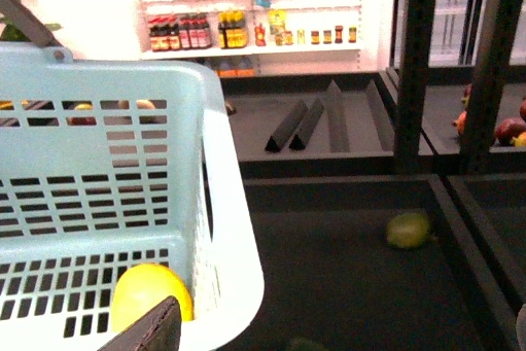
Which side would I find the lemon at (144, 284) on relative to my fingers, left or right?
left
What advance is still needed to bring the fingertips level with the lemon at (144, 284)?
18.1 cm
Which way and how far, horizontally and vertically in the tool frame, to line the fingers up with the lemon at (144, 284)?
left: 14.4 cm, down: 13.6 cm
